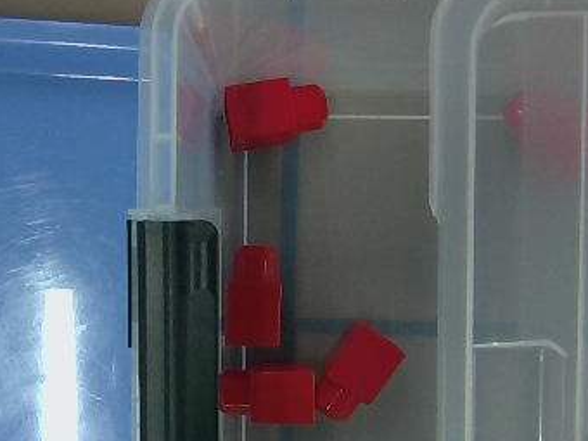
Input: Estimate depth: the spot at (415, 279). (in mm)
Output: 489 mm.
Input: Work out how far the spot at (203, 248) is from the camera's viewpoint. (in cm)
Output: 31.2 cm.
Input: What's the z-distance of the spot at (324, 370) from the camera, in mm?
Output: 464 mm.
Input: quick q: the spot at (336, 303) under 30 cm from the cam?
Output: No.
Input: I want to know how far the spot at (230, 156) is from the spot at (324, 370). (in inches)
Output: 5.4 in.
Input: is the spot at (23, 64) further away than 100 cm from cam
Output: No.
